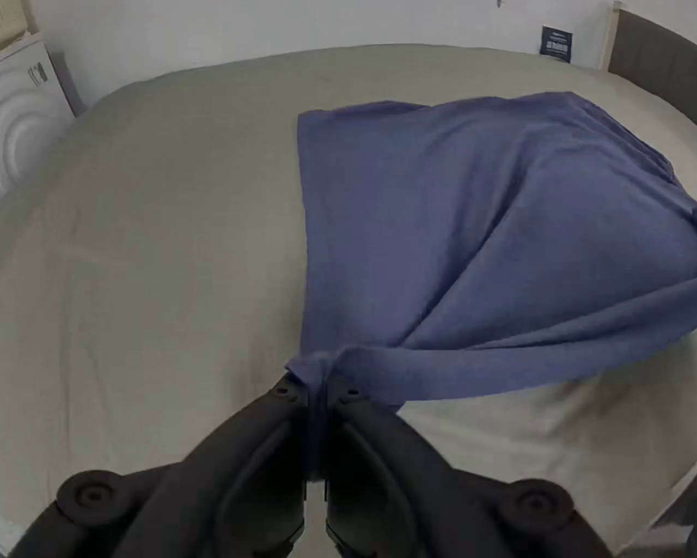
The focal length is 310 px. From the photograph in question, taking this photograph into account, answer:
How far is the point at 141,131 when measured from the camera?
18.19 inches

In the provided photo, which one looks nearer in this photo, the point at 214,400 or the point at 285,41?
the point at 214,400

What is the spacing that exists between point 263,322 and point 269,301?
1.8 centimetres

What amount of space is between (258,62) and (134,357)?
84.7cm

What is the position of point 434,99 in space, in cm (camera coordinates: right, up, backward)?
(15.5, 30.3, -46.3)

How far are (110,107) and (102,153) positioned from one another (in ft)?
1.29

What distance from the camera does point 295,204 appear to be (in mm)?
303

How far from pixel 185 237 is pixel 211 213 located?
0.129 feet

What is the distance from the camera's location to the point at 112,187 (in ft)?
1.14

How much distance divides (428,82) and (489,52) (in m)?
0.49

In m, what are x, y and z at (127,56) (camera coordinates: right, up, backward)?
(-0.757, 0.758, -0.688)

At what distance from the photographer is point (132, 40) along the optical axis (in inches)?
25.54

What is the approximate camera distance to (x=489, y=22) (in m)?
0.77

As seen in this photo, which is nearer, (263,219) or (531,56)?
(263,219)

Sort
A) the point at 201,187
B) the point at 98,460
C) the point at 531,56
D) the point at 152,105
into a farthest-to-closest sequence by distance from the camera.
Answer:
the point at 531,56
the point at 152,105
the point at 201,187
the point at 98,460

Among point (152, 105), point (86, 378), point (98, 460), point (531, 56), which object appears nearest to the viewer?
point (98, 460)

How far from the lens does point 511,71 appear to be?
61.7 centimetres

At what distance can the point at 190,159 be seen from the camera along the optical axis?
37.2 cm

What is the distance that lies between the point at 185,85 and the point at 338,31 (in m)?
0.52

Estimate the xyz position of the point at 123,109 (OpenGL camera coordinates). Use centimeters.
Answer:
(-58.8, 43.7, -58.1)

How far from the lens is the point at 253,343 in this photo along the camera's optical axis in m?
0.22

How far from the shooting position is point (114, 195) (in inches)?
13.15

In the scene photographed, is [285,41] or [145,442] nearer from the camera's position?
[145,442]
